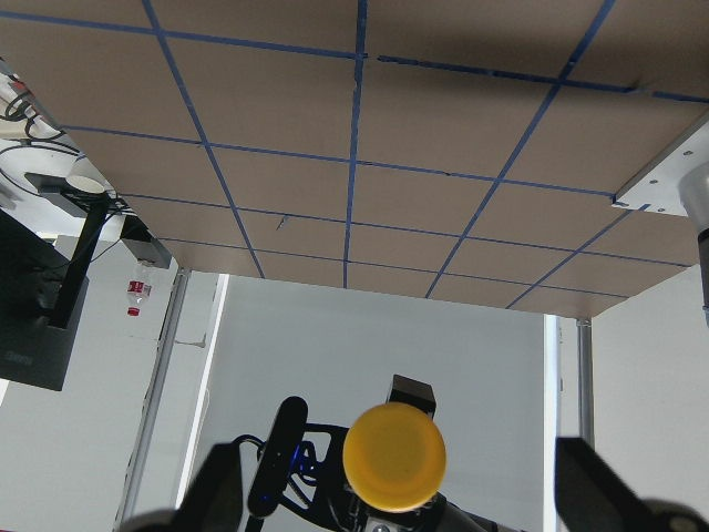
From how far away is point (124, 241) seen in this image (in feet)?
4.431

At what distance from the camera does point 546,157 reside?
2.499 feet

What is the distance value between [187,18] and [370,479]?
55.8 cm

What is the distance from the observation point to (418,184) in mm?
881

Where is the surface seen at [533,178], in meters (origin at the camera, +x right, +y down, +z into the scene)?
(0.281, -0.138, 0.819)

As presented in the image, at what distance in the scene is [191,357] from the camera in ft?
8.200

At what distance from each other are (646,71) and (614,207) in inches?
13.41

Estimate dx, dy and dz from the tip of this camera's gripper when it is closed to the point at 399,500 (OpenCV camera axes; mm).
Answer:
(5, 35, 44)

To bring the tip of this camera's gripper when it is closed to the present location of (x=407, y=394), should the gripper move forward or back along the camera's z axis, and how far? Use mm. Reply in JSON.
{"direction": "forward", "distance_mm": 160}

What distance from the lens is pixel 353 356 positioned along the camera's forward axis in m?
2.485

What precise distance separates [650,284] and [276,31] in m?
1.028

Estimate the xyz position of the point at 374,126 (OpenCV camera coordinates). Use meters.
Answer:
(0.026, -0.199, 0.738)

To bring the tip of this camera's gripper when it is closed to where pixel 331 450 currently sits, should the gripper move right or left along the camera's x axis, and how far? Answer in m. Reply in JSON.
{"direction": "left", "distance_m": 0.029}

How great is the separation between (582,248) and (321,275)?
664 millimetres

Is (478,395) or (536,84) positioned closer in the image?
(536,84)

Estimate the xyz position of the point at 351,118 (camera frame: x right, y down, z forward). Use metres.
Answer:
(-0.007, -0.208, 0.725)

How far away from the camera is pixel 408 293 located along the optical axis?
147.6cm

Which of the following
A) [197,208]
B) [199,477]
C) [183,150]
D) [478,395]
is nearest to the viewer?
[199,477]

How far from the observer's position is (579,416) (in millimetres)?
1429

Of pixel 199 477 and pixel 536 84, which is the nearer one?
pixel 199 477

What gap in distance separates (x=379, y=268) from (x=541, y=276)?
0.390 m

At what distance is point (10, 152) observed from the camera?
1073 millimetres

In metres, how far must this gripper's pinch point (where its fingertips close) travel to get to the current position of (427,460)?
0.057

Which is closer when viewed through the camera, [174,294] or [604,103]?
[604,103]

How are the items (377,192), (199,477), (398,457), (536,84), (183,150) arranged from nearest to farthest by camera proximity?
(199,477) < (398,457) < (536,84) < (183,150) < (377,192)

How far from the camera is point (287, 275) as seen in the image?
56.94 inches

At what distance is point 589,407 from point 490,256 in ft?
2.003
